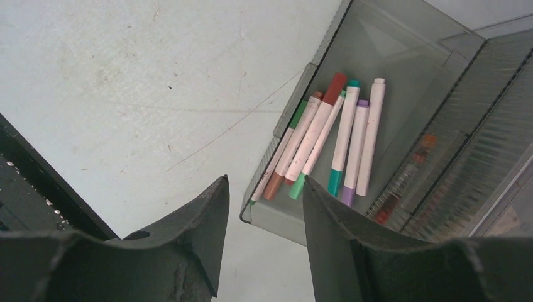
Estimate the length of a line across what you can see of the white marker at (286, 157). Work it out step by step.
Actual size ≈ 12.2 cm
Opposite edges: (267, 198), (319, 92)
Size in the image = √((319 - 267)² + (198 - 92)²) = 118 px
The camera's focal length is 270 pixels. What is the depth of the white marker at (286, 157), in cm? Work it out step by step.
Depth = focal length × actual size / size in the image = 270 × 12.2 / 118 = 27.9 cm
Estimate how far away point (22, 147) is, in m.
0.28
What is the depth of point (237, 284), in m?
0.33
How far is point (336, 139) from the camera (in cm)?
29.4
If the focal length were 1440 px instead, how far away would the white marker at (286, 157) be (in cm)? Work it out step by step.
Depth = focal length × actual size / size in the image = 1440 × 12.2 / 118 = 148.9 cm
